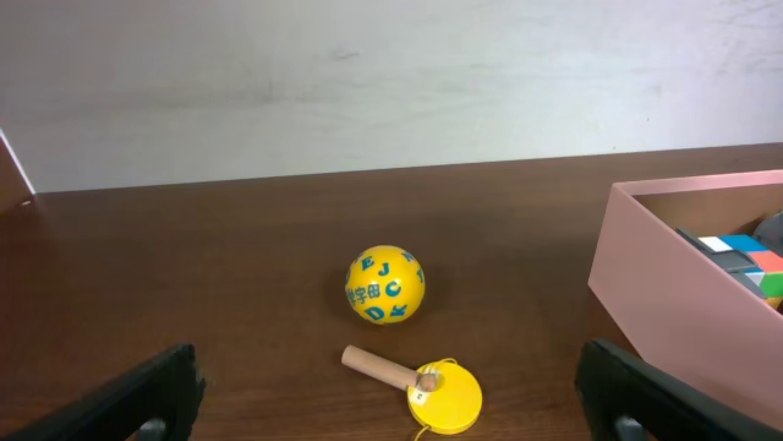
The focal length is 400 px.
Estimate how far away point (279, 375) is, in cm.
29.7
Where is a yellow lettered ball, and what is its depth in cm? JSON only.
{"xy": [384, 279], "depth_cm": 30.2}
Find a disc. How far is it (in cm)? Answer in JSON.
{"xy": [444, 408], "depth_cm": 25.6}
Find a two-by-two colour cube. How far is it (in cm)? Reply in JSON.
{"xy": [765, 275], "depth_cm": 28.7}
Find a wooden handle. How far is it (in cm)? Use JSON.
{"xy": [400, 377], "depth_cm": 27.5}
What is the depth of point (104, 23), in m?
0.517
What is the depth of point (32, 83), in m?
0.550
